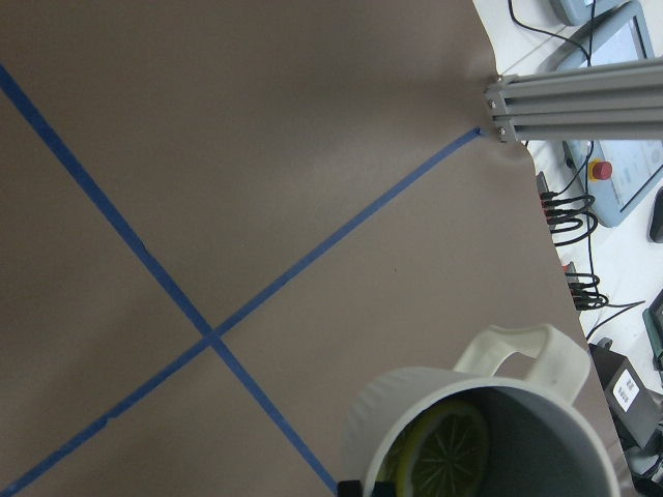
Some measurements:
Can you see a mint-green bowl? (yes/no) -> No.
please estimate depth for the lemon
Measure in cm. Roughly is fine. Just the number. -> 22
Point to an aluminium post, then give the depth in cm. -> (580, 98), 43 centimeters
